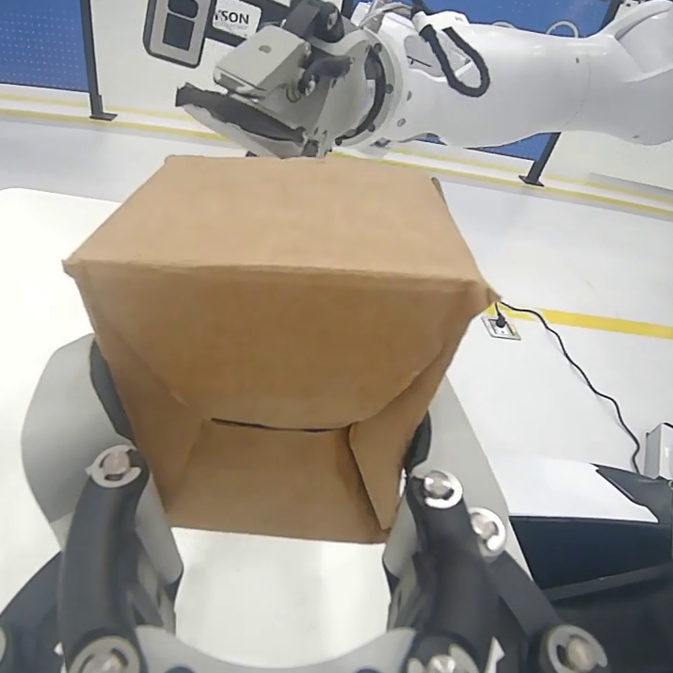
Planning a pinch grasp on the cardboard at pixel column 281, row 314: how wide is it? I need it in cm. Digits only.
7.2
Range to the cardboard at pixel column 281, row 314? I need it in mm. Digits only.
82
